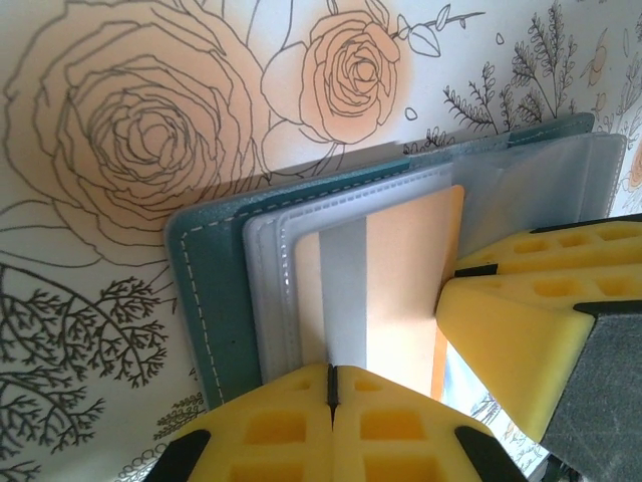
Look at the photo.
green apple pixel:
Not in view.
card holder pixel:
(206,301)
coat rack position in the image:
Not in frame.
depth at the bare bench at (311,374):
Bare bench not found.
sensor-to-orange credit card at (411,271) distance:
11 cm.
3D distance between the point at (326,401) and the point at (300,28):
7 cm.
